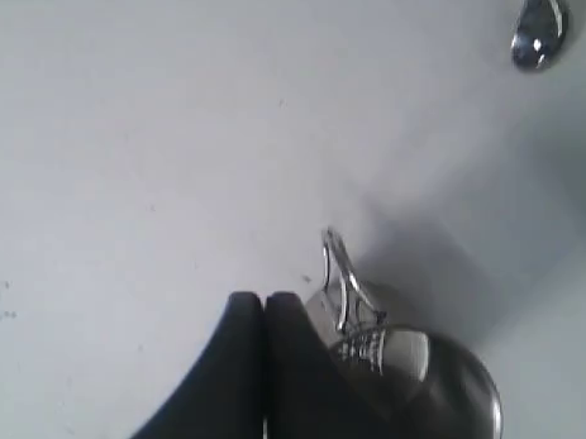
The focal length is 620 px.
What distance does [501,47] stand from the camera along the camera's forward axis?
31.4cm

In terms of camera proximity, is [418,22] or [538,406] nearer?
[418,22]

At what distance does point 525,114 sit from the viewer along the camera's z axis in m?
0.32

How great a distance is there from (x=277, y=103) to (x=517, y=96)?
0.12m

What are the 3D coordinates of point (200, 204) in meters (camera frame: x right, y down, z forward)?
(-0.046, -0.008, 0.310)

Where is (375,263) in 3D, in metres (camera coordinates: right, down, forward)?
(0.041, 0.022, 0.321)

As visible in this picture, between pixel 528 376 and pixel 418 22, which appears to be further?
pixel 528 376

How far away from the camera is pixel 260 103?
307 mm

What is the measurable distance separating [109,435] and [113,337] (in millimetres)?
50

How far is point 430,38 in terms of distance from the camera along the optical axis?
311mm

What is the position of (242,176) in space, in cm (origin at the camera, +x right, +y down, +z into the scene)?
(-2.5, -2.2, 31.1)

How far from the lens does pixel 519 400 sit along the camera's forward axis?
333mm

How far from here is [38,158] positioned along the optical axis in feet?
0.98

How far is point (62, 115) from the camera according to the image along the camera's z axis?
299 millimetres

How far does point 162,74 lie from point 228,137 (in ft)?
0.15

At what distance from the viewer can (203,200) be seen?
0.31 meters

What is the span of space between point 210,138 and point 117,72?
2.22 inches

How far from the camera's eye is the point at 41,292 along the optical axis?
30.8cm

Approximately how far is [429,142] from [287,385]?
24.8cm

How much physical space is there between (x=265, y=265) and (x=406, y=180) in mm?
83

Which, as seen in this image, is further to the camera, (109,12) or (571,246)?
(571,246)
